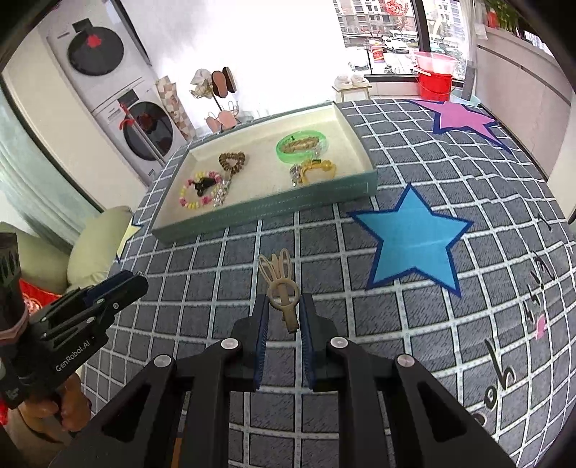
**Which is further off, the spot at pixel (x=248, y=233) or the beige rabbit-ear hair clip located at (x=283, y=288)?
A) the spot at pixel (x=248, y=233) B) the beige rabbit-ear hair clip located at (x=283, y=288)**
A

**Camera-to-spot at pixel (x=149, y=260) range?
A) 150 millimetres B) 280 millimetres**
B

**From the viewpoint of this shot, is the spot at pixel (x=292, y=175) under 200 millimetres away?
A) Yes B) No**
B

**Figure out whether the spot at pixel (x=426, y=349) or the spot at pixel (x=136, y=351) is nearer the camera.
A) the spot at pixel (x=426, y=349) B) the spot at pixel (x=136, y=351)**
A

